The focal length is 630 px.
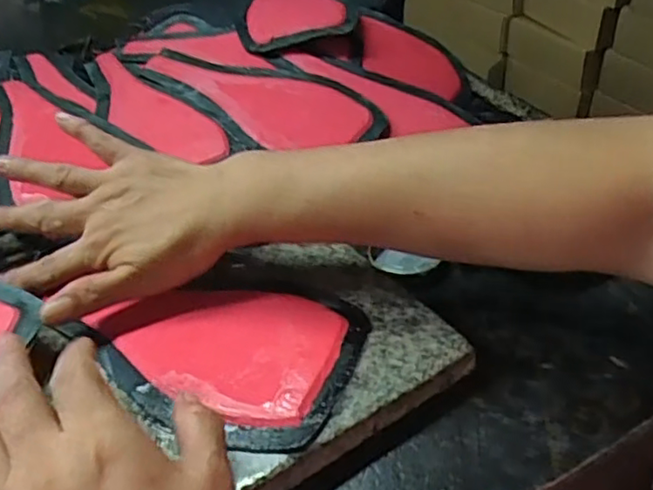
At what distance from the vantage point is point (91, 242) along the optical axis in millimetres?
368

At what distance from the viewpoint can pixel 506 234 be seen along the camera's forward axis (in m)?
0.305

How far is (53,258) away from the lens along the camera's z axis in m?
0.377

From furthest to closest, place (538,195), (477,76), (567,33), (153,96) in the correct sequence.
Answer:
(477,76)
(567,33)
(153,96)
(538,195)

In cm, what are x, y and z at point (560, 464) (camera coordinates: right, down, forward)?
(11.0, 10.3, 30.2)

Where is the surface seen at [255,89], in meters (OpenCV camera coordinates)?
(-0.062, -0.134, 0.538)

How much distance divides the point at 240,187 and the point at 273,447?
13.6 cm

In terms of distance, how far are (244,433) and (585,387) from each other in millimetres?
178

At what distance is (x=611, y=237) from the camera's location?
0.952 feet

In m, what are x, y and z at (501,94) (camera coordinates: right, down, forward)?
(0.344, -0.295, 1.215)

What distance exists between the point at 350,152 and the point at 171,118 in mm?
232

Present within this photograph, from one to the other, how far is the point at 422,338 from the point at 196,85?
1.065ft

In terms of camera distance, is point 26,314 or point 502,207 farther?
point 26,314

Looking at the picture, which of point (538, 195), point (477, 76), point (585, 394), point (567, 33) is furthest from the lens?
point (477, 76)

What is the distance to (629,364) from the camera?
13.50 inches

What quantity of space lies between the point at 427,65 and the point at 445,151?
0.317 metres

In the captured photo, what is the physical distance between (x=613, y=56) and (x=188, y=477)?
0.969 meters

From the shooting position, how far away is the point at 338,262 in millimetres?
400

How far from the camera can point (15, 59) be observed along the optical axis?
1.925 ft

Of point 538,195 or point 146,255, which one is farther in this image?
point 146,255

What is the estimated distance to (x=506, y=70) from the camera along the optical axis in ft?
3.905

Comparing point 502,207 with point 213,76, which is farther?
point 213,76

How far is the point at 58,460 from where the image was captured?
0.790 ft
